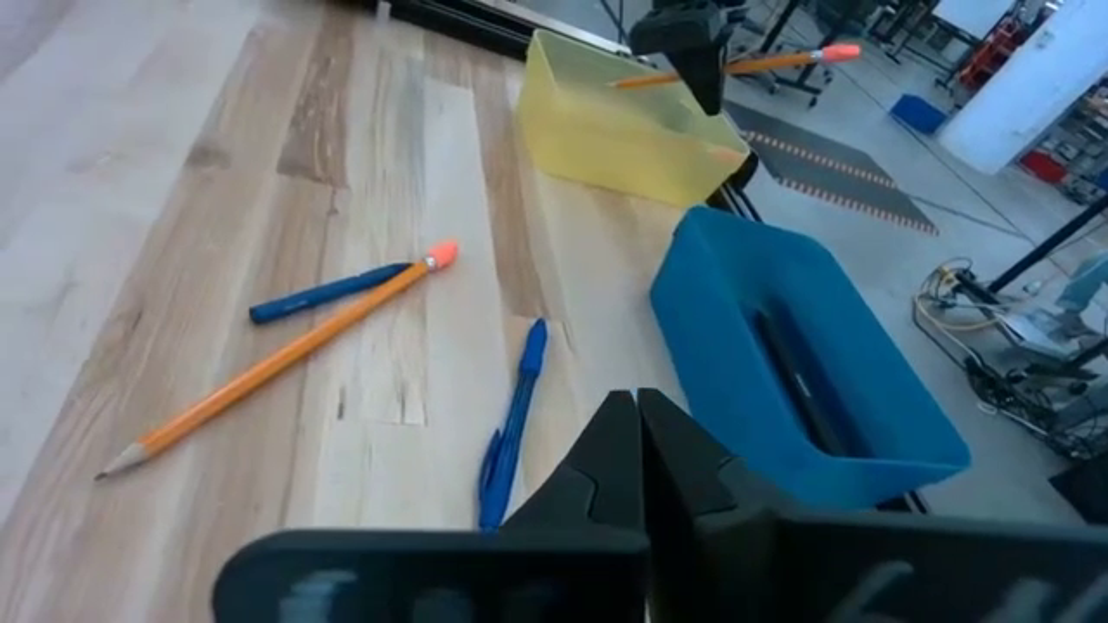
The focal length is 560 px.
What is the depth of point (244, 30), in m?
0.42
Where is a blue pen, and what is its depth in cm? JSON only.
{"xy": [502, 456], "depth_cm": 24.9}
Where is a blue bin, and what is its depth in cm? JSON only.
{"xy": [745, 269], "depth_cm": 40.7}
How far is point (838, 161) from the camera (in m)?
3.79
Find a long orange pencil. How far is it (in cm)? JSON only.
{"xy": [251, 379], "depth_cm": 22.8}
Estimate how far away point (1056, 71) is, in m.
4.59
